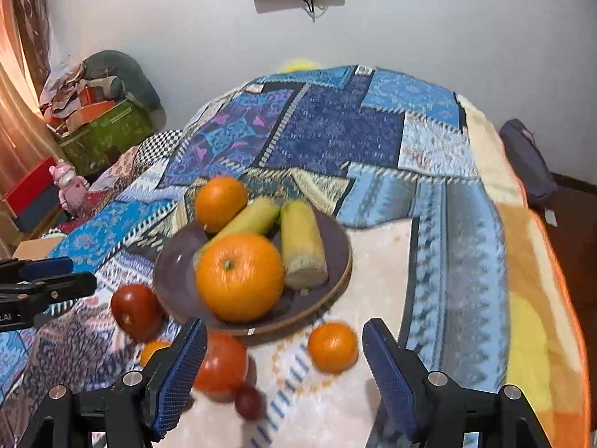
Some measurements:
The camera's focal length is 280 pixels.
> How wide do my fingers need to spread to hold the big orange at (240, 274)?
65 mm
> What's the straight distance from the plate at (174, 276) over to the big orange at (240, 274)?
105 mm
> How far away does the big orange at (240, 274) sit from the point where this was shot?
186 mm
